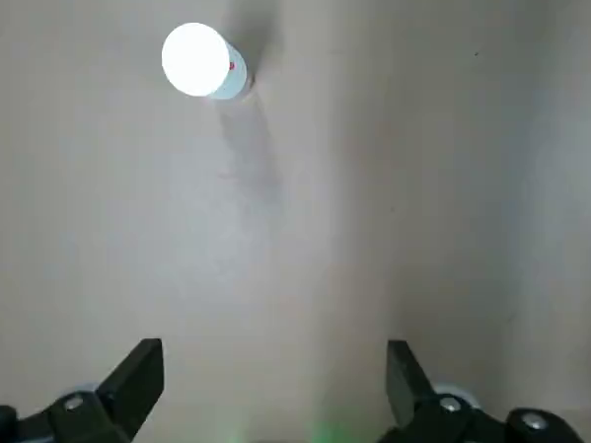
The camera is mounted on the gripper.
**How far back from the lens is the oil pot seen at <198, 60> in cm?**
33.0

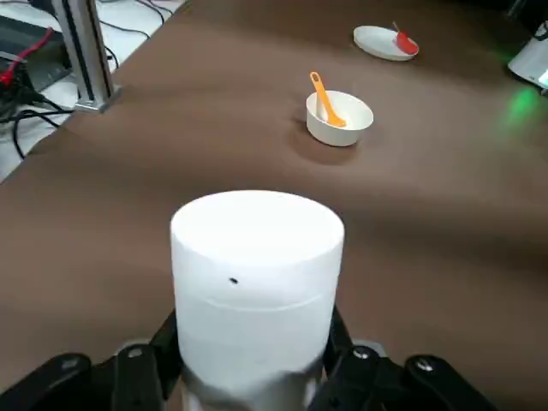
**How far back from the lens is the white cap seen at <257, 247> in cm?**
8.9

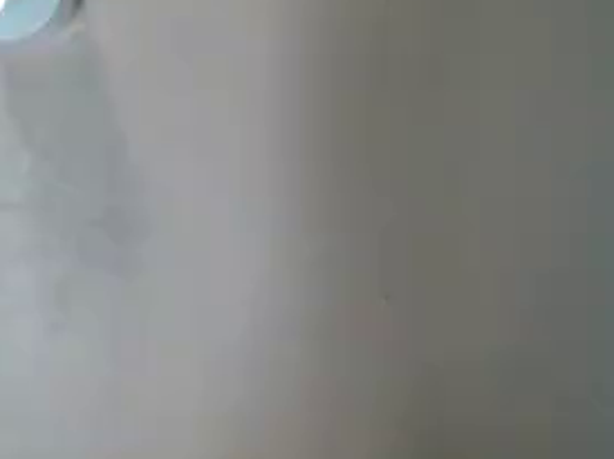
**How far back from the lens is the surface at <456, 160> in cm?**
54.5

